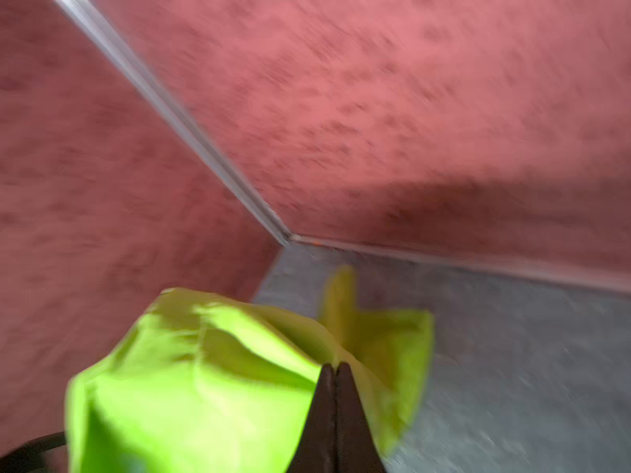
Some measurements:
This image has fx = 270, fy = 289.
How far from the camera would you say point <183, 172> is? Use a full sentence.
The depth of point <183, 172> is 66 centimetres.
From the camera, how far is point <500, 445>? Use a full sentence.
Judging by eye, point <500, 445> is 35 centimetres from the camera.
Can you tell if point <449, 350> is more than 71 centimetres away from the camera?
No
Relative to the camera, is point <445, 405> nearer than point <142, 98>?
Yes
